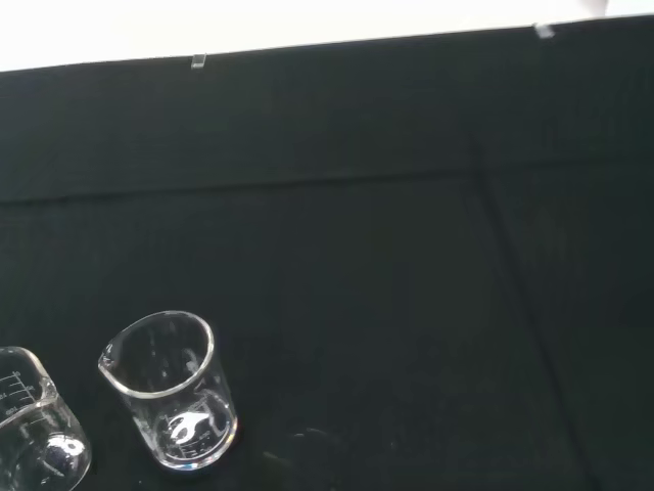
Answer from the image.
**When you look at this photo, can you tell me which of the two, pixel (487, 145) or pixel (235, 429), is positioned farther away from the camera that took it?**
pixel (487, 145)

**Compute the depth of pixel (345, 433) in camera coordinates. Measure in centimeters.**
~44.8 cm

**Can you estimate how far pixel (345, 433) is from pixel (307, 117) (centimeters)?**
~43.4 cm

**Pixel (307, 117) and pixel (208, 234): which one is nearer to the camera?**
pixel (208, 234)

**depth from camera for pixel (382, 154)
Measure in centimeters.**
~69.6 cm

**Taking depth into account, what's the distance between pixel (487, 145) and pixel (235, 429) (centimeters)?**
~41.9 cm

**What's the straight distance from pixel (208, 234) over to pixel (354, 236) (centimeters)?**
~14.5 cm

